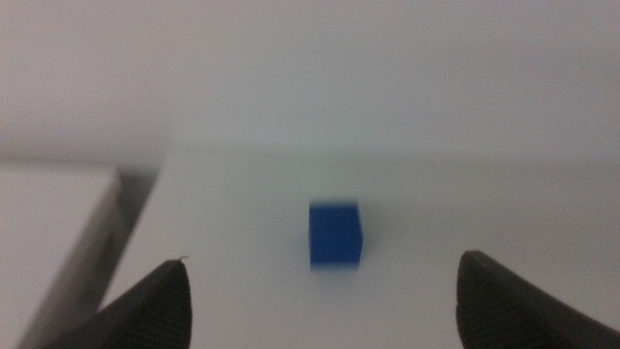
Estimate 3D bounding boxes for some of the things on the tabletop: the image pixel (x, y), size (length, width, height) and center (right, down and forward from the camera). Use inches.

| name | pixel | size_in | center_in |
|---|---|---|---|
| blue cube | [335, 234] | [2.1, 1.9, 2.1] | [1.0, 2.7, 17.5] |

